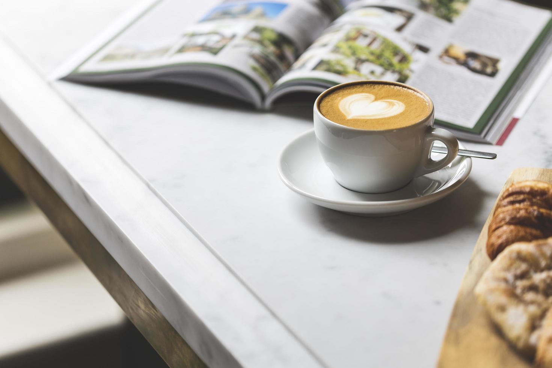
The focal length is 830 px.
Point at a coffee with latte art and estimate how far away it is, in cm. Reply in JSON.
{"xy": [374, 106], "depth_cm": 65.5}
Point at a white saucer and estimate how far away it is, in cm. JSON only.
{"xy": [346, 201], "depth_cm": 62.4}
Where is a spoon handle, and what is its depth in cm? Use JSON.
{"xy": [466, 153], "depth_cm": 66.9}
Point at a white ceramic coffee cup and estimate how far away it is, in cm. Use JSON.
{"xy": [380, 149], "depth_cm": 62.4}
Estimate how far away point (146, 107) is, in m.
0.852
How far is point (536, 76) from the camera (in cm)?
83.7
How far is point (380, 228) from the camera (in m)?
0.637
